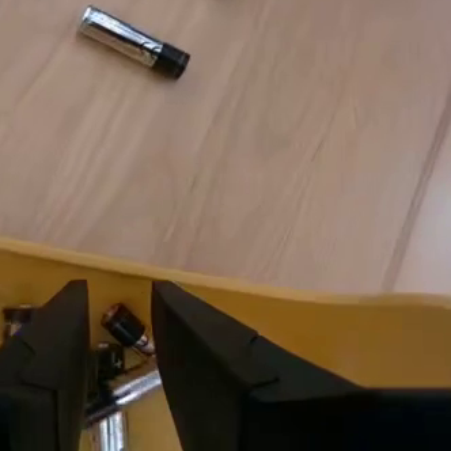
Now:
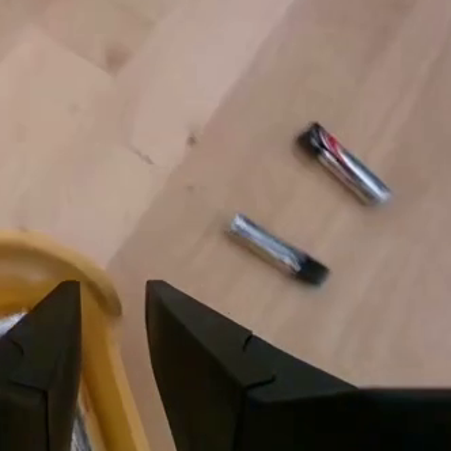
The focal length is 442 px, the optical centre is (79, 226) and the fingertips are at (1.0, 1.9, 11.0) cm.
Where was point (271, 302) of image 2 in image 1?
[135, 101]
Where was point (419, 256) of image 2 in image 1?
[274, 39]
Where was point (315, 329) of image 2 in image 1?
[182, 129]
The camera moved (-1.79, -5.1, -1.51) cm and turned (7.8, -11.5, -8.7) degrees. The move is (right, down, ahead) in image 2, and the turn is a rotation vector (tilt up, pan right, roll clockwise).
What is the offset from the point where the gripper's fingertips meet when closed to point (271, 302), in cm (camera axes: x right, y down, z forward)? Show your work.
Match in image 1: (135, 101)
Lens distortion: small
With the camera's turn undone = (135, 101) rotated by (-7.8, 11.5, 8.7) degrees = (240, 176)
Shift in y = 176 − 302 = -126 px
Pixels from centre = 176 − 226 = -50 px
Depth = (focal length × move down − pixels from centre × move ahead) ÷ shift = (442 × (-5.1) − (-50) × (-1.51)) ÷ (-126) = (-2254.2 − 75.5) ÷ (-126) = -2329.7 ÷ (-126) = 18.5 cm
Right of the camera = (x − centre x) × depth ÷ focal length = (271 − 79) × 18.5 ÷ 442 = 8.0 cm
Down from the camera = (y − centre y) × depth ÷ focal length = (302 − 226) × 18.5 ÷ 442 = 3.2 cm
Offset = (right, down, depth) − fingertips = (8.0, 3.2, 18.5) − (1.0, 1.9, 11.0) = (7.0, 1.3, 7.5) cm
Between the fingers? no
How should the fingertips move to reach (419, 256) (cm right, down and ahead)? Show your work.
Match in image 1: (274, 39)
Lens distortion: small
With the camera's turn undone = (274, 39) rotated by (-7.8, 11.5, 8.7) degrees = (404, 129)
Shift in y = 129 − 256 = -127 px
Pixels from centre = 129 − 226 = -97 px
Depth = (focal length × move down − pixels from centre × move ahead) ÷ shift = (442 × (-5.1) − (-97) × (-1.51)) ÷ (-127) = (-2254.2 − 146.47) ÷ (-127) = -2400.67 ÷ (-127) = 18.9 cm
Right of the camera ≈ 14.7 cm
Down from the camera ≈ 1.3 cm
Offset = (right, down, depth) − fingertips = (14.7, 1.3, 18.9) − (1.0, 1.9, 11.0) = (13.7, -0.6, 7.9) cm
Between the fingers? no
